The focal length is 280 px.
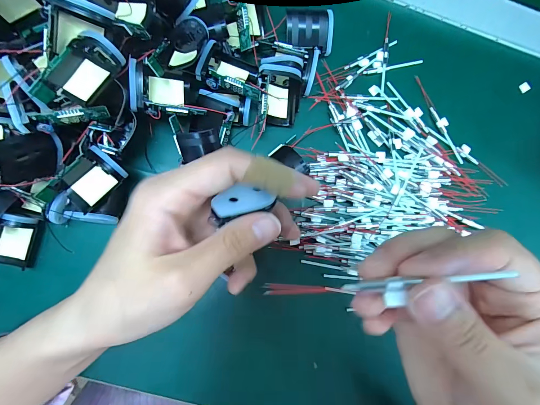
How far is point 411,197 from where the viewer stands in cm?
24.2

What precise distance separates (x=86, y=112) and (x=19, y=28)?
70 mm

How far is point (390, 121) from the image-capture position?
25.7 cm

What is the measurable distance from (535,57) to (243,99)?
29.6 cm

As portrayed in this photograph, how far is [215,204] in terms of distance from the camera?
0.466 feet

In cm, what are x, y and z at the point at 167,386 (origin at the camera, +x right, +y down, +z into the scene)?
(-8.4, 15.1, 23.1)

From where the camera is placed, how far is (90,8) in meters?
0.174

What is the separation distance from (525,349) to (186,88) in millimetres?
252

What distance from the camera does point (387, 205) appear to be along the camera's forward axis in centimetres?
23.8

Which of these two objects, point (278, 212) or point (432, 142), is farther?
point (432, 142)

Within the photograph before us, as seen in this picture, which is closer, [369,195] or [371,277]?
[371,277]

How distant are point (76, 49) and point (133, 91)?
40mm

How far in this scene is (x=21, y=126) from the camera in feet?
0.590

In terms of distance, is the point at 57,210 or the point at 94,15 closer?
the point at 94,15

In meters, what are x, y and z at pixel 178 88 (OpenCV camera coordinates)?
(-0.072, -0.090, 0.221)

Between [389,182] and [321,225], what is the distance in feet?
0.229

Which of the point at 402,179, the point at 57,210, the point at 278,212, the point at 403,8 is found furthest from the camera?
the point at 403,8

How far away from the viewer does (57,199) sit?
0.208 metres

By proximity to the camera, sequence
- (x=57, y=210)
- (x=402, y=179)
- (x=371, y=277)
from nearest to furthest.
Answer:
(x=371, y=277) < (x=57, y=210) < (x=402, y=179)

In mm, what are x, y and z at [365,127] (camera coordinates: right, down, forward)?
(88, -68, 253)

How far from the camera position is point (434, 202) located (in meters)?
0.236

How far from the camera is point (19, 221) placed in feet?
0.692

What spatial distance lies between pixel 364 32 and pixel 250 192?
0.711ft
